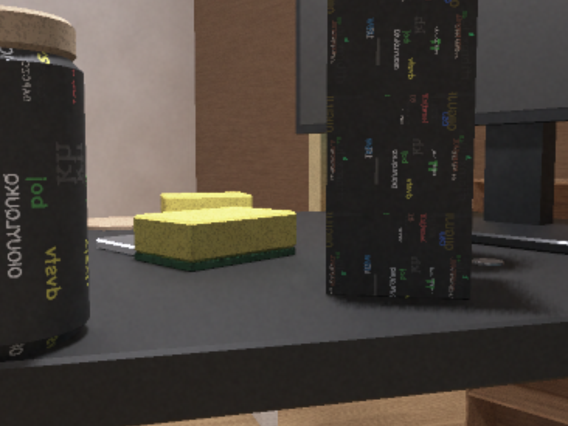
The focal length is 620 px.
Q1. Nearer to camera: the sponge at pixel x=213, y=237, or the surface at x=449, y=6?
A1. The surface at x=449, y=6.

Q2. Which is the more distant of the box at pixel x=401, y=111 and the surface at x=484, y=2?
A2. The surface at x=484, y=2.

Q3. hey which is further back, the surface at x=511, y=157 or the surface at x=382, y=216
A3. The surface at x=511, y=157.

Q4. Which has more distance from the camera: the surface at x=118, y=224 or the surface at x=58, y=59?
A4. The surface at x=118, y=224.

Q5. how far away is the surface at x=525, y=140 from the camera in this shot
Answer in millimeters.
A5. 598 mm.

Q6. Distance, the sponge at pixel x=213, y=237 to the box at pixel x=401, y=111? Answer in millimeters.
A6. 152 mm.

